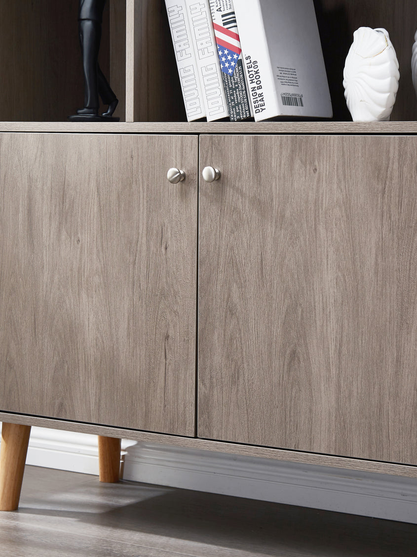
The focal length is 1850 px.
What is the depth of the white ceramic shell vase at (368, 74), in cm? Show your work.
Edges: (367, 27), (367, 121)
Physical size ≈ 12.5 cm
Size in the image = 121 - 27 = 94 px
Depth = focal length · physical size / size in the image = 1850 · 12.5 / 94 = 246.0 cm
